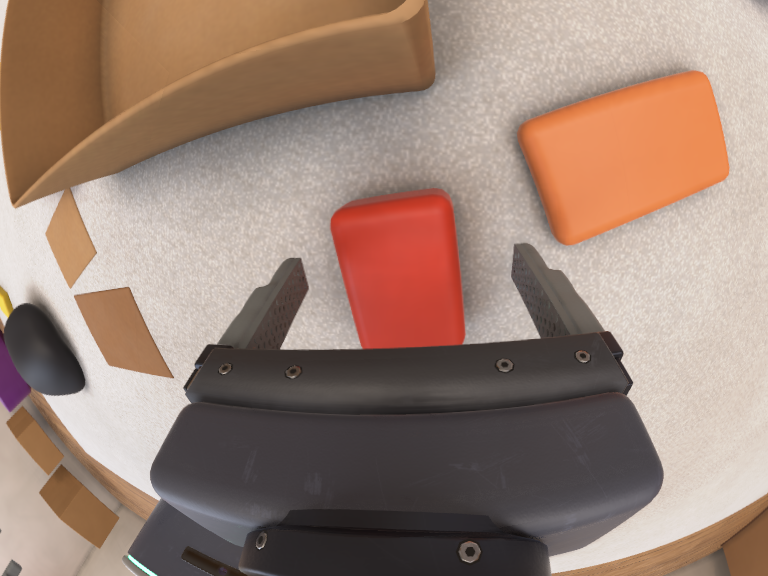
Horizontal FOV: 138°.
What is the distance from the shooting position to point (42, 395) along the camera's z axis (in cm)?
76.4

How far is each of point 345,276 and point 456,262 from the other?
0.06 meters

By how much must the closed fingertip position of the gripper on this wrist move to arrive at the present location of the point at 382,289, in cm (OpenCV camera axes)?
(-1.3, 1.2, 1.7)

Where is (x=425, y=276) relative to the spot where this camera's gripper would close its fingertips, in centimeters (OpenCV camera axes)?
(1.1, 0.5, 0.9)

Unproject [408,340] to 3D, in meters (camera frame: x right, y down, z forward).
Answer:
(0.015, 0.032, 0.193)

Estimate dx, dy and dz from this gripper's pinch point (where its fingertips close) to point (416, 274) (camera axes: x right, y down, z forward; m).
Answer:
(0.006, 0.004, 0.010)

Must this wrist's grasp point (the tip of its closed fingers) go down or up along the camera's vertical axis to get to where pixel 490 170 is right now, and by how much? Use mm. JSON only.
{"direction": "up", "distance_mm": 59}

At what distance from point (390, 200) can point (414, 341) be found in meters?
0.09

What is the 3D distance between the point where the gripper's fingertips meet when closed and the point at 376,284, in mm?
25

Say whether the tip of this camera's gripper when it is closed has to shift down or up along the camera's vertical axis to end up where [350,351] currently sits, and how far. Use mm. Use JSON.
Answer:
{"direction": "down", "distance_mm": 27}

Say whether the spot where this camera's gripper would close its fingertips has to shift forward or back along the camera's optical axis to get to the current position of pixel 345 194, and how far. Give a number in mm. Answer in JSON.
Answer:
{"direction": "forward", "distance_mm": 33}

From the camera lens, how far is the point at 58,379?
0.37m

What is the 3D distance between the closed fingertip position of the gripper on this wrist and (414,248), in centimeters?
1.1

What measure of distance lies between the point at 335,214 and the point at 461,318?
95 millimetres

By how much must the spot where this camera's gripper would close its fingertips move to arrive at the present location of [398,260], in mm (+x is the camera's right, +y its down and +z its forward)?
(-4, -4, 8)

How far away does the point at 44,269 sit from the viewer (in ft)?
1.04

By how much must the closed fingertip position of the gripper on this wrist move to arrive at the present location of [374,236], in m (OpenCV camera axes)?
(-0.017, -0.016, 0.004)

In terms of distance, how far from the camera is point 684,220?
0.15m

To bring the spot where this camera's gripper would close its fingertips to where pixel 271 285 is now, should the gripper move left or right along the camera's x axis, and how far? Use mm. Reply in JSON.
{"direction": "left", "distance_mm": 63}

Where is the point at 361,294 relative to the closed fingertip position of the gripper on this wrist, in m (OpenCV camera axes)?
(-0.025, 0.015, 0.021)
